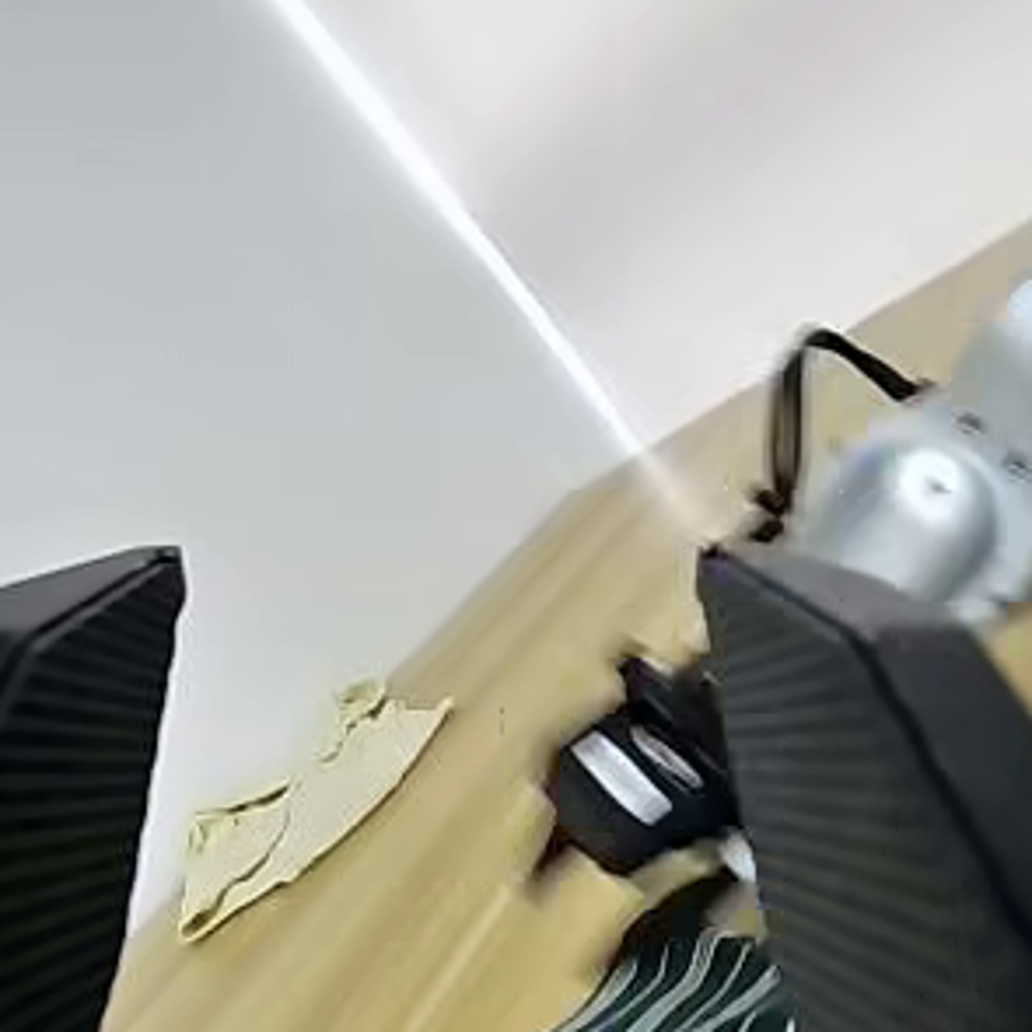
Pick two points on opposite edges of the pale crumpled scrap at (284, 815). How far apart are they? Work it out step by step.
Actual size ≈ 20.7 cm
Opposite edges: (178, 904), (415, 707)
Size in pixels = √((415 − 178)² + (904 − 707)²) = 308 px
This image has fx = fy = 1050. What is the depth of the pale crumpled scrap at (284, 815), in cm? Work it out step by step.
Distance = focal length × actual size ÷ size in pixels = 1050 × 20.7 ÷ 308 = 70.6 cm
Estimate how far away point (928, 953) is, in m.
0.062
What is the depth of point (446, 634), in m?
0.883
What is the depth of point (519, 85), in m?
0.939
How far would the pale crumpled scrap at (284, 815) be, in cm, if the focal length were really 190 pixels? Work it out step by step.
Distance = focal length × actual size ÷ size in pixels = 190 × 20.7 ÷ 308 = 12.8 cm
